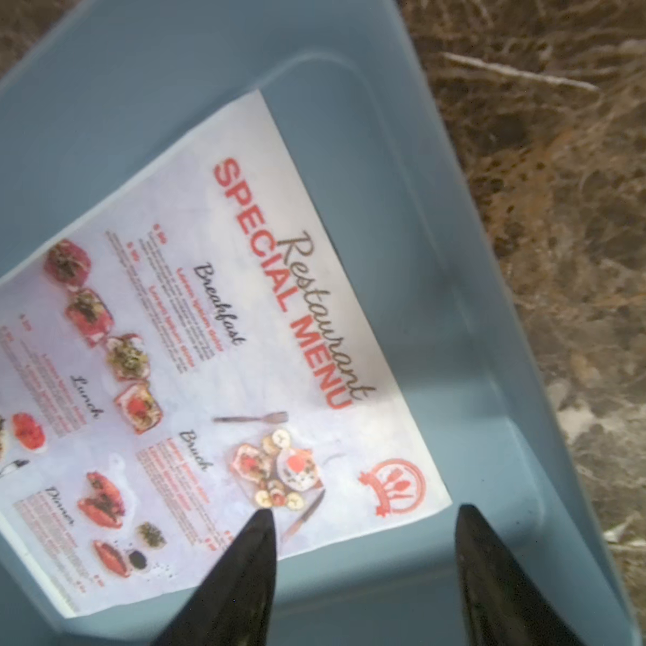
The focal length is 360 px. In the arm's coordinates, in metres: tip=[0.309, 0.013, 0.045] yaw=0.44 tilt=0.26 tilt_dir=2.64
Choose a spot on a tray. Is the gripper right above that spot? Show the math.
Tray: pixel (52, 169)
Spot straight below the gripper: (382, 448)
Offset right in the picture ≈ -0.109 m
Offset up in the picture ≈ 0.088 m
Picture right, in the arm's axes = (cos(yaw), sin(yaw)) = (cos(0.44), sin(0.44)) = (0.905, 0.426)
Picture up, in the arm's axes = (-sin(yaw), cos(yaw)) = (-0.426, 0.905)
Move = offset right · picture right + offset up · picture up = -0.109 · (0.905, 0.426) + 0.088 · (-0.426, 0.905) = (-0.136, 0.033) m
New position = tip + move = (0.309, 0.013) + (-0.136, 0.033) = (0.173, 0.046) m
Length of the move = √((-0.136)² + 0.033²) = 0.140 m
Lined up (within 0.02 m)? 0.140 ≥ 0.02, so no
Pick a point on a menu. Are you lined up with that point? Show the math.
Menu: pixel (160, 386)
Spot straight below the gripper: (382, 448)
Offset right in the picture ≈ -0.083 m
Offset up in the picture ≈ 0.017 m
Picture right, in the arm's axes = (cos(yaw), sin(yaw)) = (cos(0.44), sin(0.44)) = (0.905, 0.426)
Picture up, in the arm's axes = (-sin(yaw), cos(yaw)) = (-0.426, 0.905)
Move = offset right · picture right + offset up · picture up = -0.083 · (0.905, 0.426) + 0.017 · (-0.426, 0.905) = (-0.082, -0.020) m
New position = tip + move = (0.309, 0.013) + (-0.082, -0.020) = (0.227, -0.007) m
Length of the move = √((-0.082)² + (-0.020)²) = 0.084 m
Lined up (within 0.02 m)? 0.084 ≥ 0.02, so no
